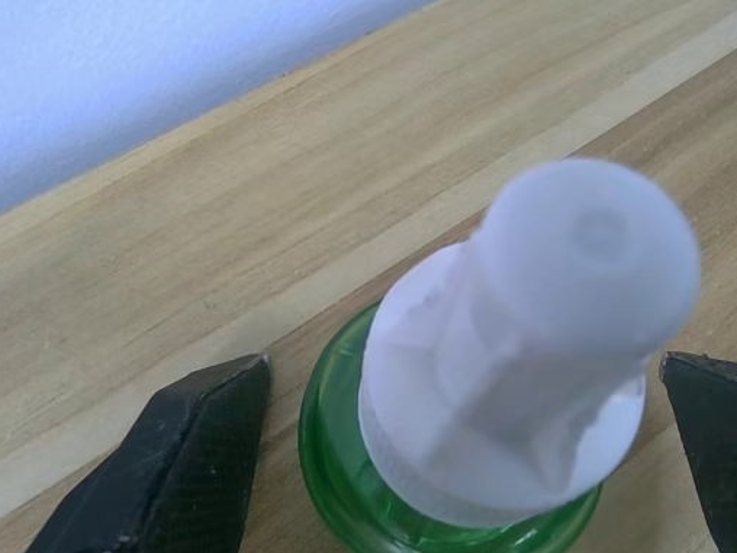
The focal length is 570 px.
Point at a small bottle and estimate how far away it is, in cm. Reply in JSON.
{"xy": [472, 408], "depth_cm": 5.9}
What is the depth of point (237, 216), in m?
0.135
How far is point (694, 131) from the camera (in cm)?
16.0
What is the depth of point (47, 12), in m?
0.153
